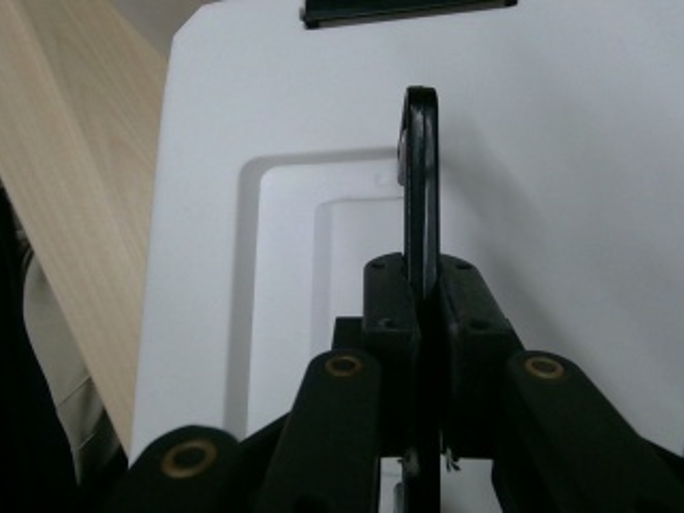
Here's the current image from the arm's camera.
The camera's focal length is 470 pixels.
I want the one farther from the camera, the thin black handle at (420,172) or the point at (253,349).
That's the point at (253,349).

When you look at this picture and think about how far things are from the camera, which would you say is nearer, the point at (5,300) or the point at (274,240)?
Pretty sure it's the point at (274,240).

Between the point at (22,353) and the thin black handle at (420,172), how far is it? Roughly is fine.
That's roughly 35 centimeters.

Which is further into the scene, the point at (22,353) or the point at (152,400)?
the point at (22,353)

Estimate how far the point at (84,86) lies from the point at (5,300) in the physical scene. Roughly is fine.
Somewhere around 16 centimeters.

